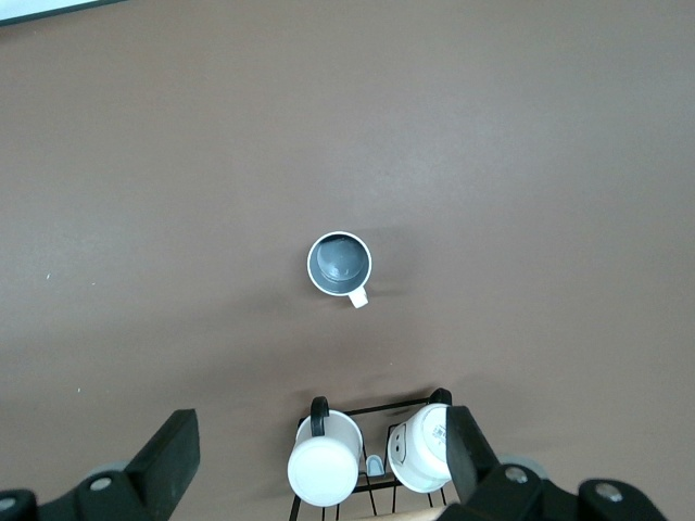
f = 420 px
To fit around the cup at (339,263), the fingers should spread 90 millimeters.
The scene depth at the cup at (339,263) is 628 millimeters.
